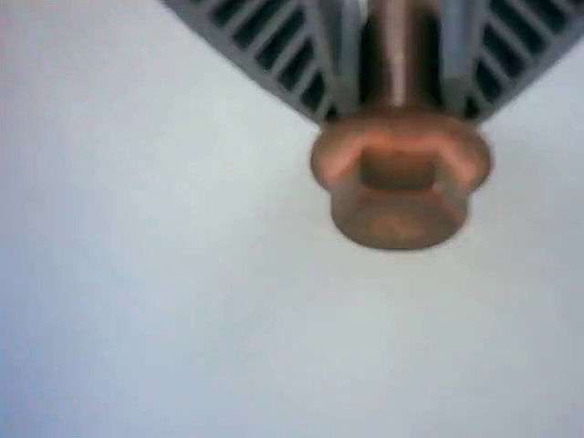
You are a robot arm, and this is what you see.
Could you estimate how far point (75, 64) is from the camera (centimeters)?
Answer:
About 12.9 centimeters
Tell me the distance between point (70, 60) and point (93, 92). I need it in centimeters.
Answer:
About 1.1 centimeters
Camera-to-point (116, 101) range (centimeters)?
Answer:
About 13.3 centimeters
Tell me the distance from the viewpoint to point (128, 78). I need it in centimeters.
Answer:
About 13.1 centimeters
